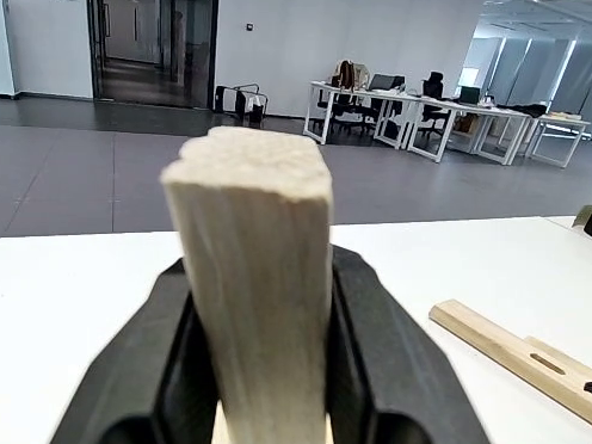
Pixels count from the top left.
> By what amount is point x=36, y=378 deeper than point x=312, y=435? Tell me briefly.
Point x=36, y=378 is more remote from the camera than point x=312, y=435 by 0.166 meters.
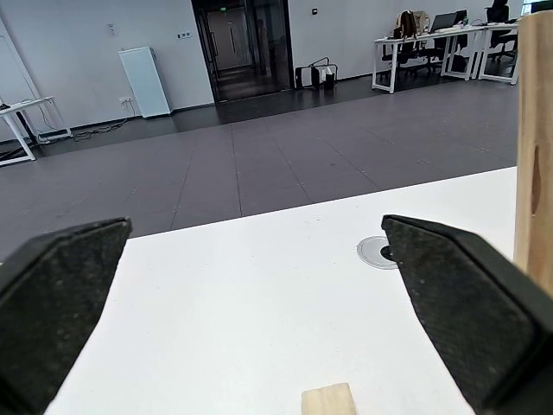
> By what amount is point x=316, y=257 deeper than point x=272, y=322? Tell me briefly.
Point x=316, y=257 is more remote from the camera than point x=272, y=322 by 0.079 meters.
